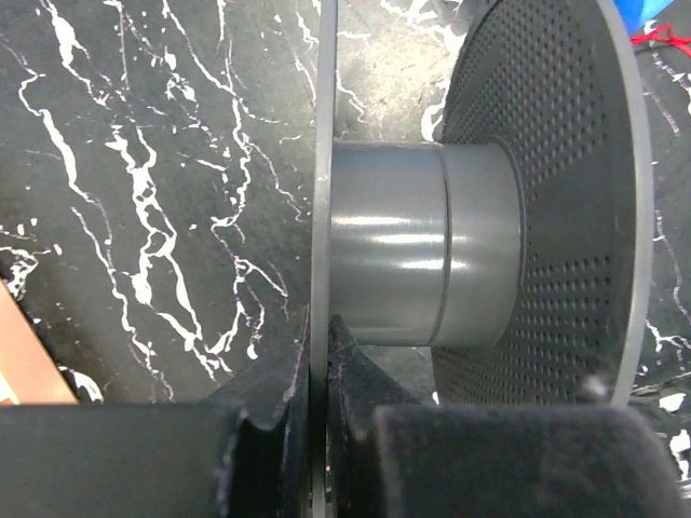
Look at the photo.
From where this photo was taken, how far away is the surface at (545,43), in inches? Use a full sentence.
=> The z-distance from the camera to the surface at (545,43) is 5.3 inches.
camera to the grey spool near (417,259) distance pls
(Unit: inches) Use a full sentence.
=> The grey spool near (417,259) sits 6.1 inches from the camera.
Not the pixel distance, the real one: how far is the grey spool near (417,259) from the surface at (615,52), in inches? Use a full sentence.
=> Measured point to point, the grey spool near (417,259) and the surface at (615,52) are 3.1 inches apart.
What distance separates the surface at (347,119) from the camera, in inches? Use a full sentence.
=> Measured from the camera, the surface at (347,119) is 11.0 inches away.
How far away does the surface at (615,52) sit from the point where this was shot, in inches? Use a full sentence.
=> Relative to the camera, the surface at (615,52) sits at a depth of 4.1 inches.
